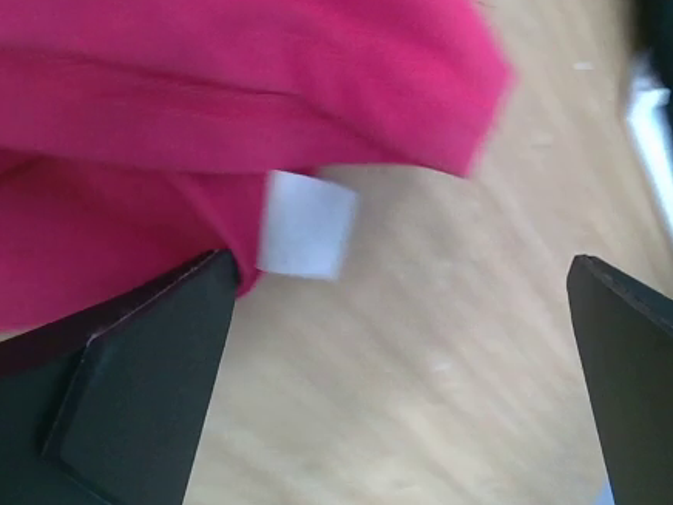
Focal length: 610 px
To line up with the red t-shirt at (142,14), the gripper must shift left.
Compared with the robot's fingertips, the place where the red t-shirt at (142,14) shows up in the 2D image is higher.
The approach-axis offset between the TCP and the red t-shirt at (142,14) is 3.0 cm.
